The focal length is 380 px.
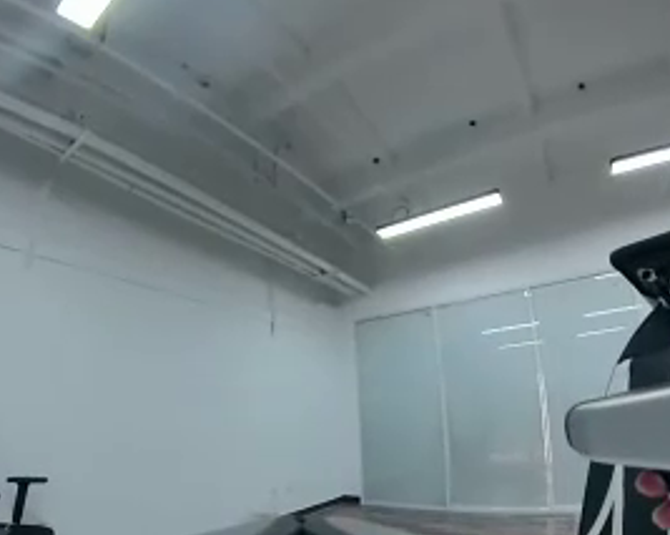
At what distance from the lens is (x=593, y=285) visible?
11.615ft

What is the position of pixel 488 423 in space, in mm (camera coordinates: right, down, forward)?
(1638, 1575, 3622)

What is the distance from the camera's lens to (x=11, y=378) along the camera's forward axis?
1690 millimetres

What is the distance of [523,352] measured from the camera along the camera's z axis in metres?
3.678

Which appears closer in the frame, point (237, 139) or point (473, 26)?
point (473, 26)

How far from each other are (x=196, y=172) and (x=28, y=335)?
6.271 ft

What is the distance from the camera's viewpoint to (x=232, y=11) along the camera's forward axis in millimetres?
2414

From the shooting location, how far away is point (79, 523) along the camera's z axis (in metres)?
1.707

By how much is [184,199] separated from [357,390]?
10.055 ft

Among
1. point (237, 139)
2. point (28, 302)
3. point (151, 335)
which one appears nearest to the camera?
point (28, 302)

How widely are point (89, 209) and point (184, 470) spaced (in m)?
2.115

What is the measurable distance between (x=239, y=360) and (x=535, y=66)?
11.975ft

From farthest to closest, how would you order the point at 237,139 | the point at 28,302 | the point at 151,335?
the point at 237,139 > the point at 151,335 > the point at 28,302

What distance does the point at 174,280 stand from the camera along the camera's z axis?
2.953 m

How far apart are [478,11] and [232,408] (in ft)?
12.157

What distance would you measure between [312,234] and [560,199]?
2.840 metres

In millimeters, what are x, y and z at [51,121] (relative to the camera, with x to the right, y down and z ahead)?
(-1600, -916, 1846)

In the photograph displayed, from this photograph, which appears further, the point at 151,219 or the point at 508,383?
the point at 508,383

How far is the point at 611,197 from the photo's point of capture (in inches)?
145.67

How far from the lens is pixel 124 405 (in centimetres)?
226.4

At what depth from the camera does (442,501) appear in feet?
11.695

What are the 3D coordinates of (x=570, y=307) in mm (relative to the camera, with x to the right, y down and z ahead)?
(2415, 335, 3583)
